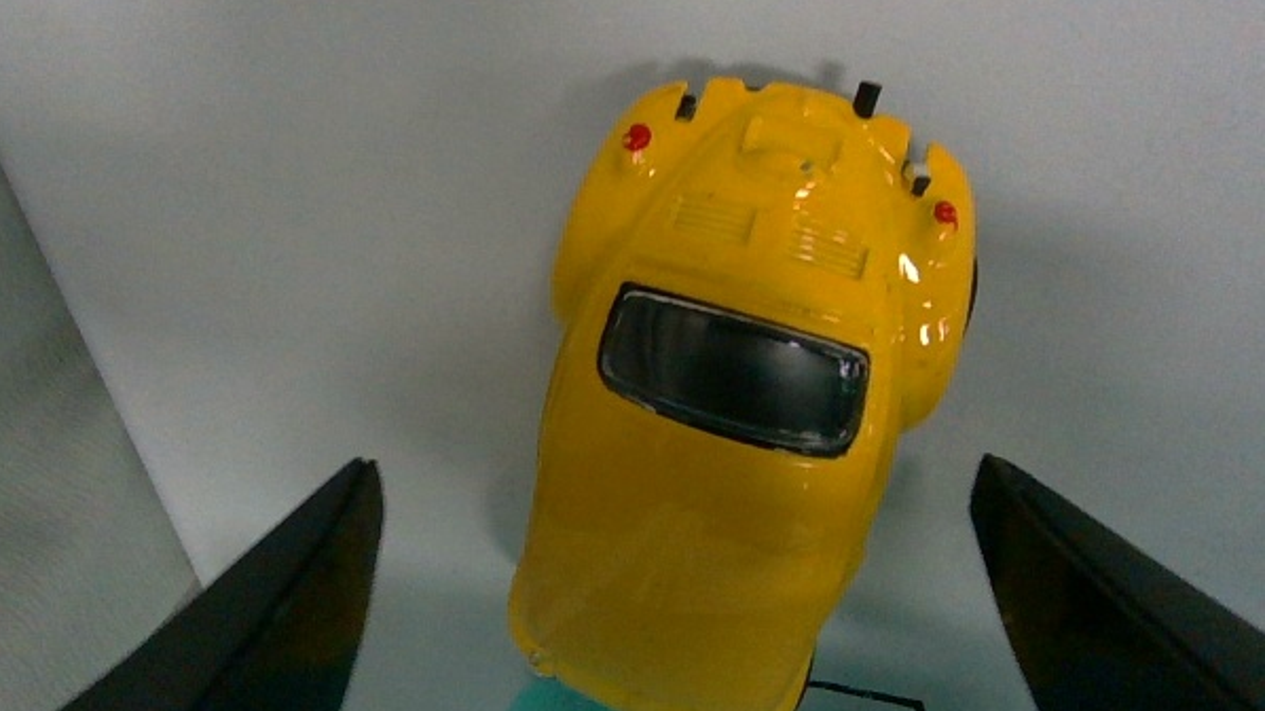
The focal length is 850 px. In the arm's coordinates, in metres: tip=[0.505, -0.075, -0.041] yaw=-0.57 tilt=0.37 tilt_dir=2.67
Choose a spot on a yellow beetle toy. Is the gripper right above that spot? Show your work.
Yellow beetle toy: pixel (737, 426)
Where the gripper would land: (661, 465)
Offset right in the picture ≈ 0.009 m
Offset up in the picture ≈ 0.015 m
Picture right, in the arm's axes = (cos(yaw), sin(yaw)) = (cos(-0.57), sin(-0.57)) = (0.842, -0.540)
Picture up, in the arm's axes = (-sin(yaw), cos(yaw)) = (0.540, 0.842)
Move = offset right × picture right + offset up × picture up = 0.009 × (0.842, -0.540) + 0.015 × (0.540, 0.842) = (0.016, 0.008) m
Target = tip + move = (0.505, -0.075) + (0.016, 0.008) = (0.521, -0.067) m
Length of the move = √(0.016² + 0.008²) = 0.018 m
Lined up (within 0.02 m)? 0.018 < 0.02, so yes
